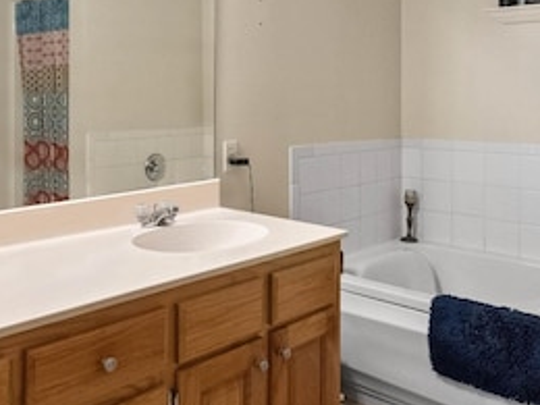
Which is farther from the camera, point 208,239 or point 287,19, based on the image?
point 287,19

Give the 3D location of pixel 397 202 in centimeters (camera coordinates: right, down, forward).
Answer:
(65, -1, 339)

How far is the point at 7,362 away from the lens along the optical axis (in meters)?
1.12

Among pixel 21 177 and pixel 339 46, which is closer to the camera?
pixel 21 177

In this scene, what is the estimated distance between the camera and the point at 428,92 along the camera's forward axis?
130 inches

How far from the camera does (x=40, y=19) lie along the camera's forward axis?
1.75 metres

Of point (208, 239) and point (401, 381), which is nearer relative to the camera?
point (208, 239)

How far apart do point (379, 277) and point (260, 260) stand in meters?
1.50

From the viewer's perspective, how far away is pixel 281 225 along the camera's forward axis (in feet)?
6.64

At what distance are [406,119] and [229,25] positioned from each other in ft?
4.41

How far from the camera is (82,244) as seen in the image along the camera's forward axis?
176 centimetres

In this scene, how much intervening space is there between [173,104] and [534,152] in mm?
1751

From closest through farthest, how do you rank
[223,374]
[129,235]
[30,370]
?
[30,370]
[223,374]
[129,235]

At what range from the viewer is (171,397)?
57.0 inches

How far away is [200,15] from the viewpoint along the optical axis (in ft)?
7.45

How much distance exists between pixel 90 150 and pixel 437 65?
1984mm

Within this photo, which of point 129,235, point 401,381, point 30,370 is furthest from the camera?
point 401,381

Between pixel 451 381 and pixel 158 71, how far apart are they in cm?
151

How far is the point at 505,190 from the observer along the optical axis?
3.13 metres

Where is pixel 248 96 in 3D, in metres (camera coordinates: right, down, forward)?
(-0.09, -0.42, 2.48)

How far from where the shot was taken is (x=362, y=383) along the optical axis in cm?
271

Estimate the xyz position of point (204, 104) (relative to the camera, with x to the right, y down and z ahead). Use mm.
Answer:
(-244, -360, 2315)

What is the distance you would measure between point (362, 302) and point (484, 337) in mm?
504
